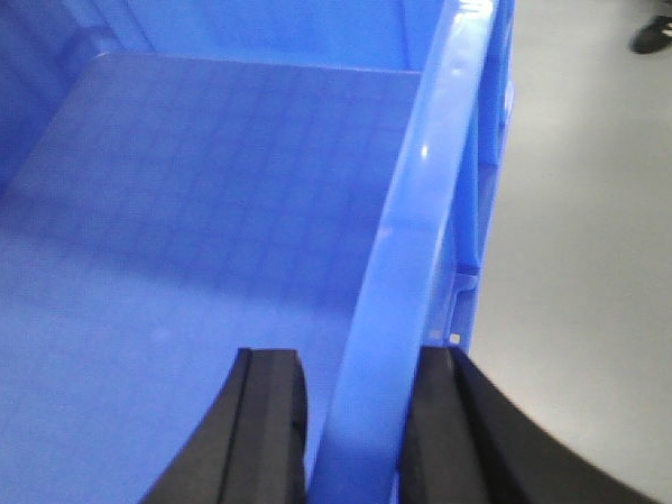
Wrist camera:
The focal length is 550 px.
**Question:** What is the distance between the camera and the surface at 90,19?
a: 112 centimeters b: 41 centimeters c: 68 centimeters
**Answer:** b

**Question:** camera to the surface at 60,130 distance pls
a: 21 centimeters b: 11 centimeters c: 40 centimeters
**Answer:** c

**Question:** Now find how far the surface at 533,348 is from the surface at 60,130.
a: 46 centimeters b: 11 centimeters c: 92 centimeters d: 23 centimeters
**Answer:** c

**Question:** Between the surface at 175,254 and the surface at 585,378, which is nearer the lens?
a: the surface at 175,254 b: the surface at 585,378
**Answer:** a

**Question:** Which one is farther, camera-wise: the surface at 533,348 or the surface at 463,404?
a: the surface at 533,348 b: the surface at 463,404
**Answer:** a

